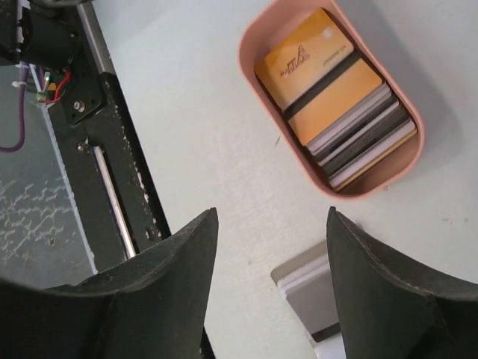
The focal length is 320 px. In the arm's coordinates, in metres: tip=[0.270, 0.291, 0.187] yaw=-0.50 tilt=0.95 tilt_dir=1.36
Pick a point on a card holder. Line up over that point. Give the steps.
Card holder: at (284, 15)
Spot straight below the gripper: (329, 199)
Gap right in the image ≈ -0.045 m
Gap up in the image ≈ 0.170 m
Image right, in the arm's axes = (cos(yaw), sin(yaw)) = (cos(-0.50), sin(-0.50)) = (0.878, -0.479)
Image up, in the arm's axes = (-sin(yaw), cos(yaw)) = (0.479, 0.878)
Move = gap right · image right + gap up · image up = -0.045 · (0.878, -0.479) + 0.170 · (0.479, 0.878) = (0.042, 0.171) m
Target = tip + move = (0.270, 0.291) + (0.042, 0.171) = (0.312, 0.462) m
Distance to move = √(0.042² + 0.171²) = 0.176 m
Lined up already (within 0.02 m)? 0.176 ≥ 0.02, so no
